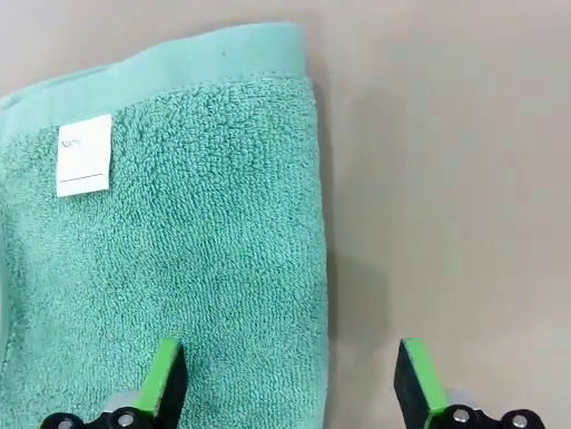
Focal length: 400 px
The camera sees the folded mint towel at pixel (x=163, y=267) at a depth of 14.0 cm.
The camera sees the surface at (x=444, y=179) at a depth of 14.8 cm.
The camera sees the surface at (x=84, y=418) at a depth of 14.3 cm.
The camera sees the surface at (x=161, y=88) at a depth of 13.9 cm.
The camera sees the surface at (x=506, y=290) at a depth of 14.8 cm.
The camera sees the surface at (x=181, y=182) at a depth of 13.4 cm.
